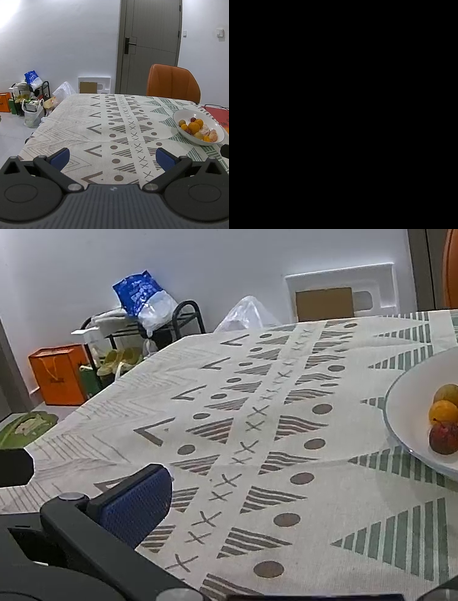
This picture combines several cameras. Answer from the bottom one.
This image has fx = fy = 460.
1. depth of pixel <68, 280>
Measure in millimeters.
2414 millimeters
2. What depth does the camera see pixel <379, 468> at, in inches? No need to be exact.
13 inches
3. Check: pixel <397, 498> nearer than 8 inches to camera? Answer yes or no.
no
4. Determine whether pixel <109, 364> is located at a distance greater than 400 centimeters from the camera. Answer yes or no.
no
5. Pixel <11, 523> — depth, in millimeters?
89 millimeters
